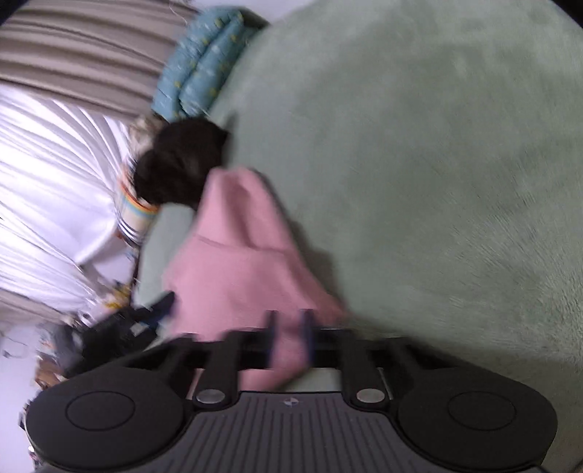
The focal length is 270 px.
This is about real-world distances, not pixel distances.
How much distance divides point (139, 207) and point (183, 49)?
0.905m

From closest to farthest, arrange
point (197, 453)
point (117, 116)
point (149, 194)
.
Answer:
1. point (197, 453)
2. point (149, 194)
3. point (117, 116)

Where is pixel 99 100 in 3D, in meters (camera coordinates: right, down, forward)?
(-1.242, -0.990, 1.216)

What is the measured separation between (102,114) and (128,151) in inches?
13.48

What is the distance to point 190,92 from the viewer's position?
1.061m

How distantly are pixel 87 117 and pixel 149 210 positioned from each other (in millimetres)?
910

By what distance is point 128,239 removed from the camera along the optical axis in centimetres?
144.4

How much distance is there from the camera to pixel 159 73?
4.329ft

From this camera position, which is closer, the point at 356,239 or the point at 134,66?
the point at 356,239

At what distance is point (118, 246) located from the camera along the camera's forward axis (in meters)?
2.087

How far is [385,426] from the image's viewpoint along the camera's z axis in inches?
1.90

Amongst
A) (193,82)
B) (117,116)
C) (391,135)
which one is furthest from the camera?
(117,116)

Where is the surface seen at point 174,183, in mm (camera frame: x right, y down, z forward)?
(-223, -134, 472)

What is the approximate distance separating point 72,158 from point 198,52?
4.021 ft

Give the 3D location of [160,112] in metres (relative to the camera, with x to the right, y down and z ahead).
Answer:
(-0.719, -0.774, 1.224)

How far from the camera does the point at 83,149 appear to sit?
4.568 ft

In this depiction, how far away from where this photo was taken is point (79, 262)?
6.322ft

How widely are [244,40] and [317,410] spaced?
1454 mm

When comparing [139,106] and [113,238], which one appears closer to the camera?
[139,106]

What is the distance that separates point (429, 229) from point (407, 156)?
0.042m

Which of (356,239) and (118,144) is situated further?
(118,144)

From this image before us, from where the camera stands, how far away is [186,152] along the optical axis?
0.462 m

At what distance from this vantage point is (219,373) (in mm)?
67
